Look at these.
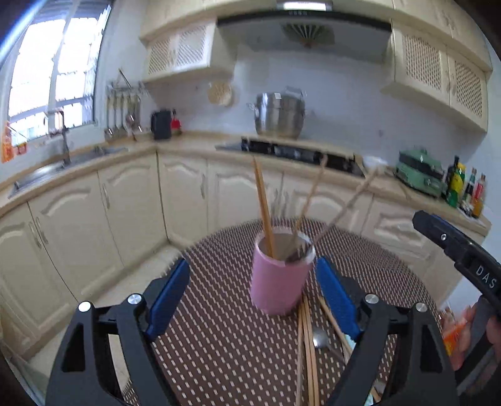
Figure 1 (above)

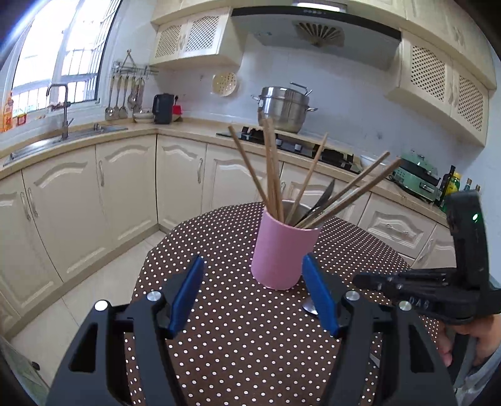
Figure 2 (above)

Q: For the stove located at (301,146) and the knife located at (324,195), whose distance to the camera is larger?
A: The stove
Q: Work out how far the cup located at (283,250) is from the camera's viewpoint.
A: 231 mm
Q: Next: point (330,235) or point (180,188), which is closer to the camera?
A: Point (330,235)
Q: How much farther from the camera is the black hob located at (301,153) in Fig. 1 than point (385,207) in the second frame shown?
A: 183 mm
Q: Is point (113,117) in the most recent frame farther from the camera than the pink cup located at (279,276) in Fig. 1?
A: Yes
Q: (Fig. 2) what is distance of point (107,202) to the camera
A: 867 mm
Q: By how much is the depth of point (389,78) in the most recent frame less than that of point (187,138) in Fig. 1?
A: 590 mm
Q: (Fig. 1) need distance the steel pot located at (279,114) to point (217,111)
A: 729 mm
